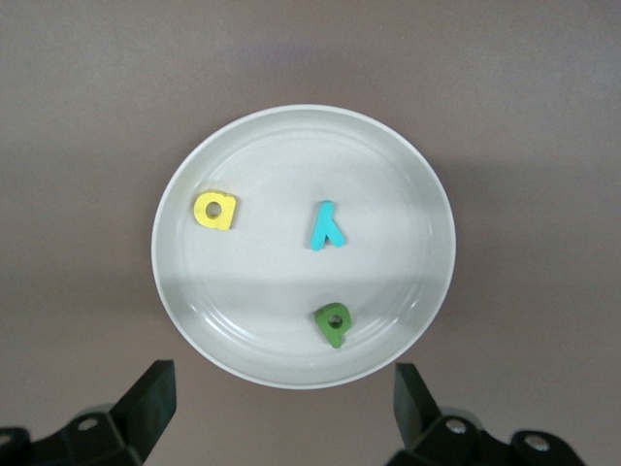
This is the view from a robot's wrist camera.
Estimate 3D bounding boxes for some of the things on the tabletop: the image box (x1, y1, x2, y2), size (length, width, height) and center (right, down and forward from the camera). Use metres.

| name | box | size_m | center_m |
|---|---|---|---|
| white plate | [151, 105, 455, 388] | [0.195, 0.193, 0.025] | [-0.003, 0.017, 0.260] |

